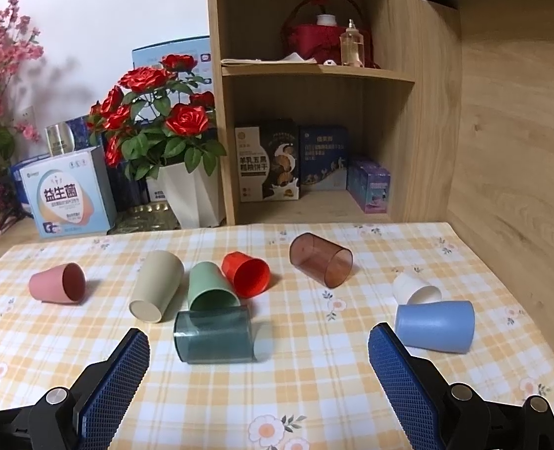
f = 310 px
distance between pixel (361, 396) and the checked table at pixel (311, 419) = 0.066m.
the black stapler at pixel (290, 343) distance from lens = Not in this picture.
larger camera distance pixel (406, 279) or pixel (120, 428) = Pixel (406, 279).
pixel (307, 31) depth value = 0.687m.
the white pot at pixel (192, 196) z-depth = 0.669m.
